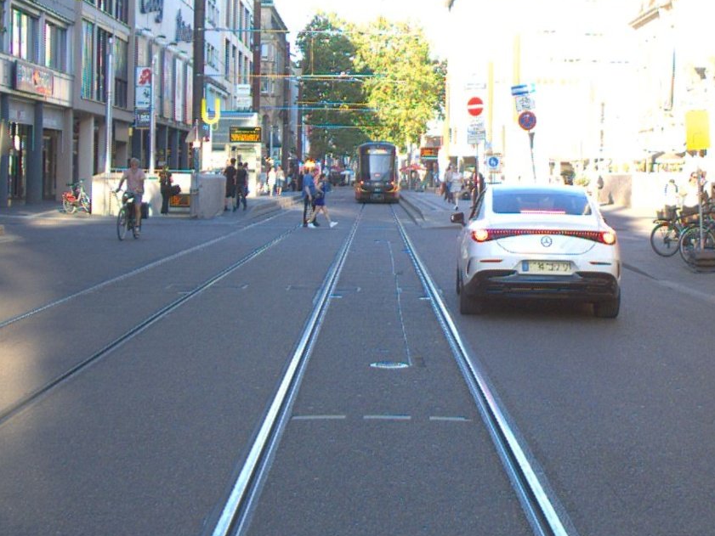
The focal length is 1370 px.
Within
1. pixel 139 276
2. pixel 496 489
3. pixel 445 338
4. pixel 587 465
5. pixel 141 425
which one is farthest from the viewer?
pixel 139 276

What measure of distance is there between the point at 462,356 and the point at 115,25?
58.7 metres

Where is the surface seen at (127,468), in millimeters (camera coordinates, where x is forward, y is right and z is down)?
(7326, -1199, 996)

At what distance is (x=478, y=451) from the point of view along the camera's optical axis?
790 cm

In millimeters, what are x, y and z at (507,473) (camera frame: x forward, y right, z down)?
(7353, 800, 1040)

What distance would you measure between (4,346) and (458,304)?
20.7 ft

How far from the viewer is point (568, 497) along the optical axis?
22.3 ft

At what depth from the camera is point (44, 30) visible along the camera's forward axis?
179ft

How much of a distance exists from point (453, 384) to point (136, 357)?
2923mm

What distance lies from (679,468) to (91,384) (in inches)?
187

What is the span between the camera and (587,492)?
22.5ft

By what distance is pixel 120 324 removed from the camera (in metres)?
14.5

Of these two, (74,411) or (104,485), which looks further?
(74,411)

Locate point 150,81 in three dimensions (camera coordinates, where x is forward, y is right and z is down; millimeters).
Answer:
(73061, -10974, -9490)

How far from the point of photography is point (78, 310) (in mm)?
15750

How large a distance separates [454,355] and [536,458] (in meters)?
4.64

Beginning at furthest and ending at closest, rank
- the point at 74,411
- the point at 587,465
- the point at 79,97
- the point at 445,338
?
the point at 79,97 → the point at 445,338 → the point at 74,411 → the point at 587,465

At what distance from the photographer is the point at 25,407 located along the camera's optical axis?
9.32 metres

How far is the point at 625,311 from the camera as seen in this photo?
1531 cm

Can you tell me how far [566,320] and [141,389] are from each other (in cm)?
650

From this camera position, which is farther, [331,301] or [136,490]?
[331,301]

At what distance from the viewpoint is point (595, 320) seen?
15228mm
